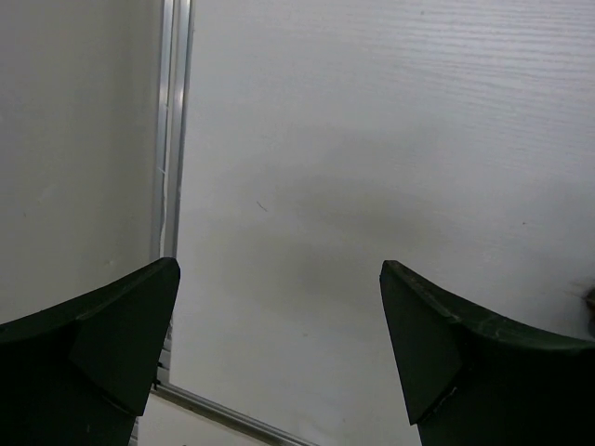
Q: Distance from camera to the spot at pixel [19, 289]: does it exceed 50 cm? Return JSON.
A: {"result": false}
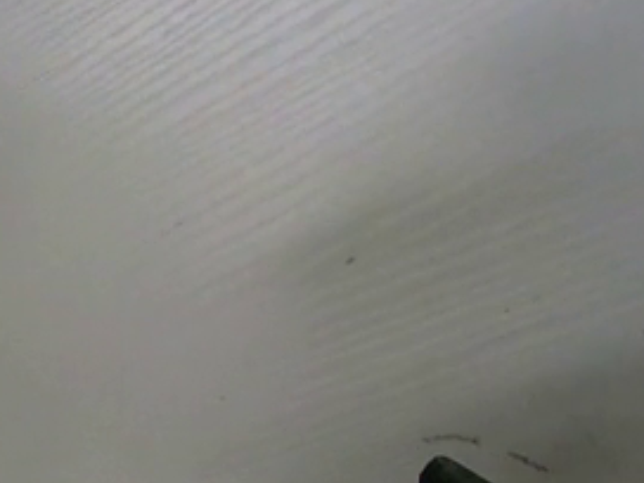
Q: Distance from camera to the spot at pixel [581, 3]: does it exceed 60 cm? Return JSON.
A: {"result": false}
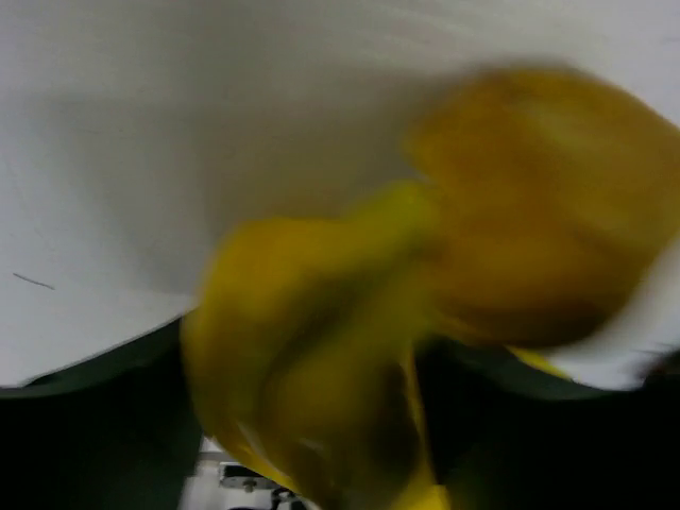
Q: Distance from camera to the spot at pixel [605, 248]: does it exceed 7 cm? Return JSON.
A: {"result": true}
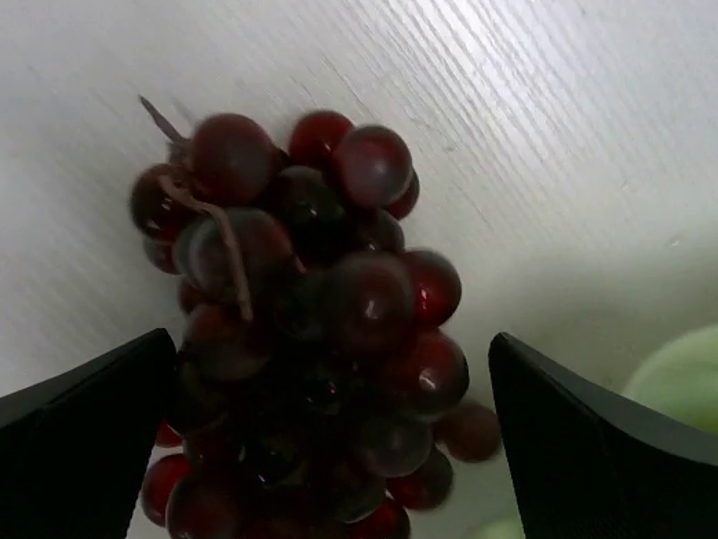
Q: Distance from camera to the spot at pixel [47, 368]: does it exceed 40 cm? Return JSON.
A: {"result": false}
